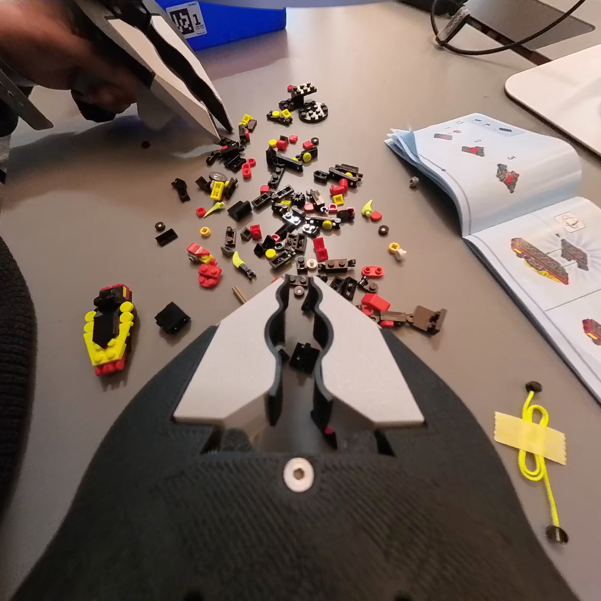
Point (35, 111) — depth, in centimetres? 24 centimetres.
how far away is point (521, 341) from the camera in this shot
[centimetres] 16 centimetres.
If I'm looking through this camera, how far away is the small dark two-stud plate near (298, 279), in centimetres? 19 centimetres.
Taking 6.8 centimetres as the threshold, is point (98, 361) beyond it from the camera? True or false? True.
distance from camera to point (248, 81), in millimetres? 310 millimetres.
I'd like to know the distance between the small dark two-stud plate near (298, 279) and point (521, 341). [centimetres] 15 centimetres.
